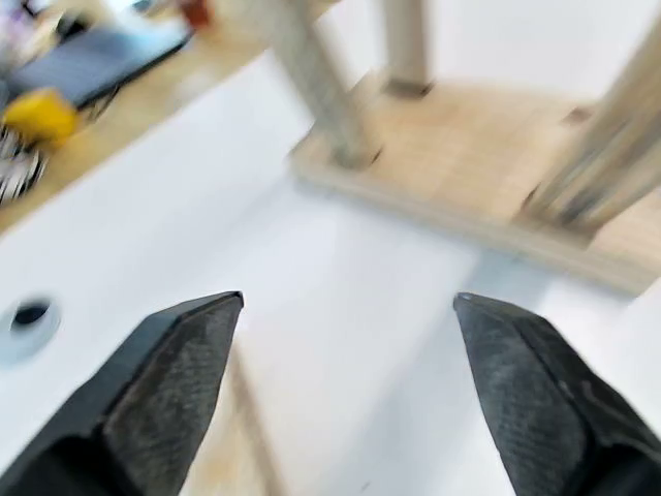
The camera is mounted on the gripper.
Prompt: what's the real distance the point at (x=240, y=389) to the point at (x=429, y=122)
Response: 23.2 cm

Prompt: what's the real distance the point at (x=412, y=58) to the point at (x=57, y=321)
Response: 33.9 cm

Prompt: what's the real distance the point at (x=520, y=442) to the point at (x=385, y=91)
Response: 28.3 cm

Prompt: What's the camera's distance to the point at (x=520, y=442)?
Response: 6.5 cm

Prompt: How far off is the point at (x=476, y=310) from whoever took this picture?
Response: 8.5 cm

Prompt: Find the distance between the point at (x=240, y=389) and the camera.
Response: 17.7 cm

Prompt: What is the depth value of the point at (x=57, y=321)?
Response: 23.7 cm

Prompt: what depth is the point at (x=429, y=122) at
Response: 24.5 cm

